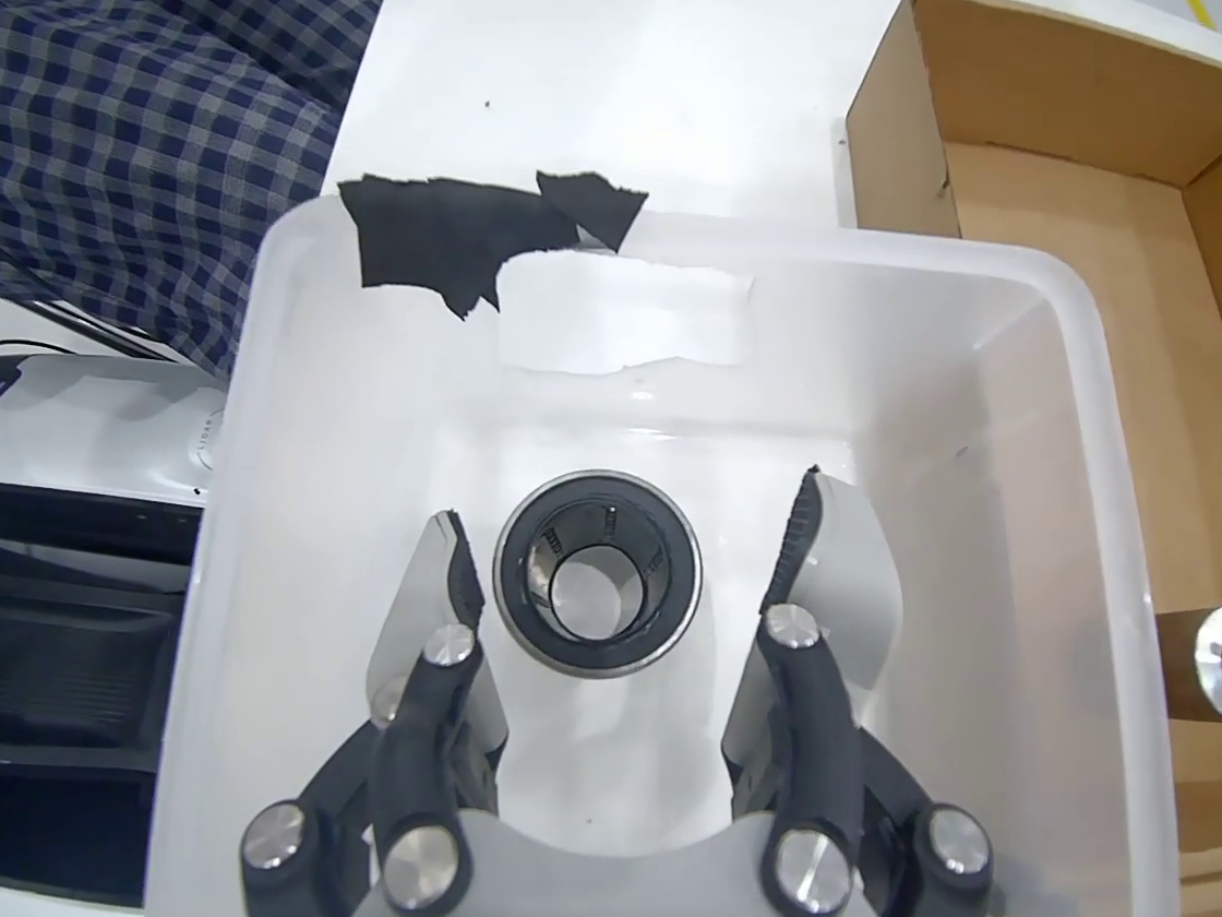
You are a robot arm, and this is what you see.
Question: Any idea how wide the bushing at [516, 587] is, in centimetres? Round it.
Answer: About 5 centimetres.

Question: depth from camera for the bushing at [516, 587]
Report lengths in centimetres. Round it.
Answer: 12 centimetres from the camera.

